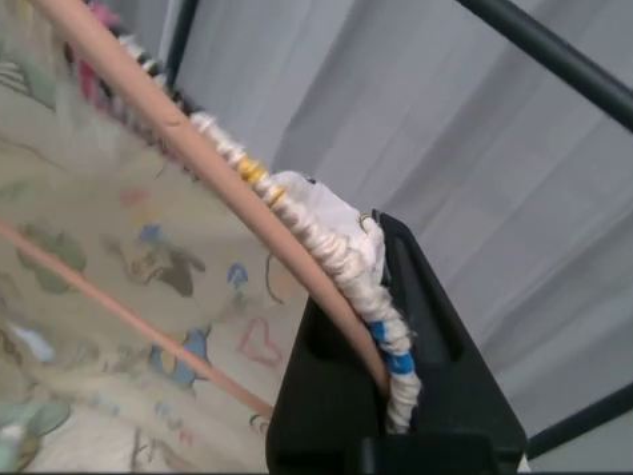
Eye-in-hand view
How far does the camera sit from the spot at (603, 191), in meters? I'd estimate 0.936 meters.
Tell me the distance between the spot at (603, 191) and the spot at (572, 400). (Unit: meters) They're about 0.530 meters apart.
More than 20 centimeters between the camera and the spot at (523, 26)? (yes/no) yes
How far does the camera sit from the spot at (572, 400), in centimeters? Approximately 106.5 centimeters.
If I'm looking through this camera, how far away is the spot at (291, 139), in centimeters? 141.8 centimeters or so.
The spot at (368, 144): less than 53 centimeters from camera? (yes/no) no
